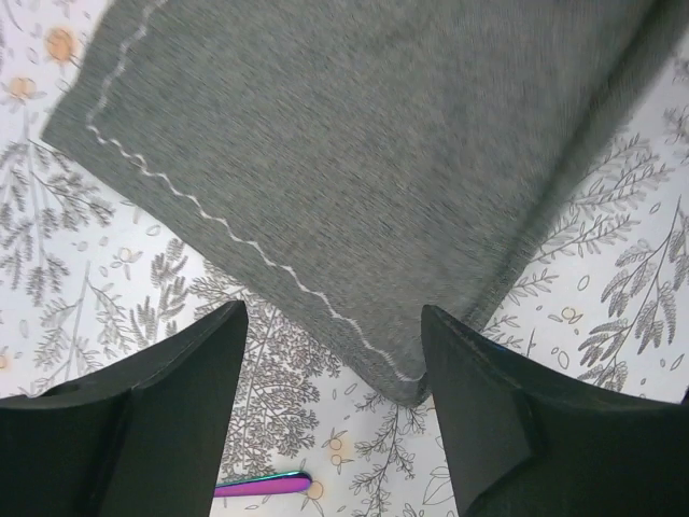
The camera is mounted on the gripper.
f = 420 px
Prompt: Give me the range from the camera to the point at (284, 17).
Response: It's roughly 0.223 m from the lens.

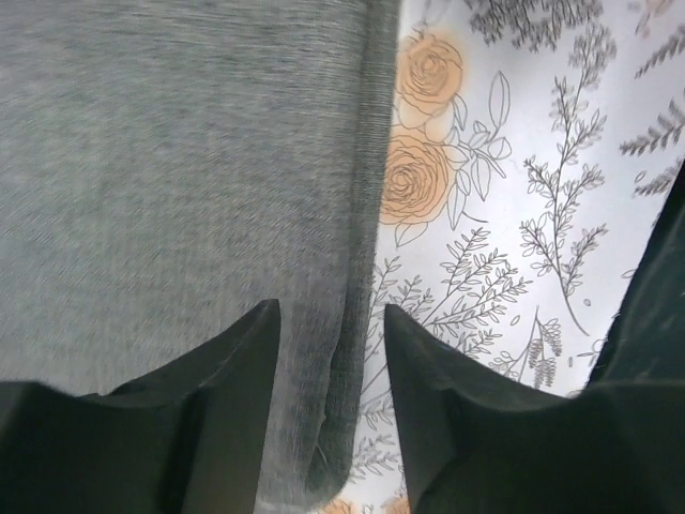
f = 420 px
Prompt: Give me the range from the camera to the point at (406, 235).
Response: It's roughly 0.180 m from the lens.

